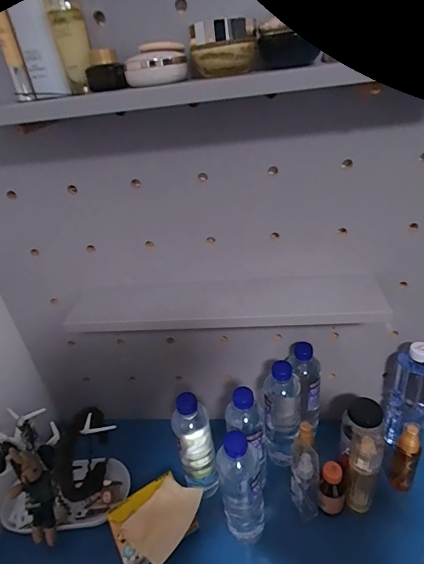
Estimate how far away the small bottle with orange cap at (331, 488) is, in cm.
58.5
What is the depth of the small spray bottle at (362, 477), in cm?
55.9
